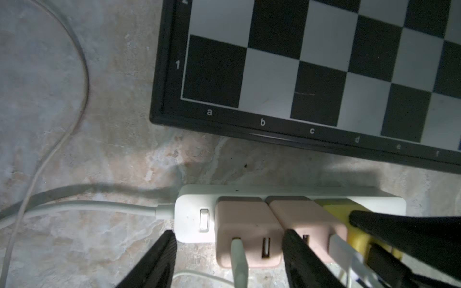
Advising a photographer using on-camera flash on two matching objects: which risks being underexposed, the white plug at pixel <238, 256> or the white power strip at pixel <189, 219>? the white power strip
The chessboard at pixel <324, 62> would fall on which page of a book spread, right or left, if the image is printed as-is? right
After exchanging the two side halves of this picture, would the left half contain the part of the chessboard at pixel <324, 62>? yes
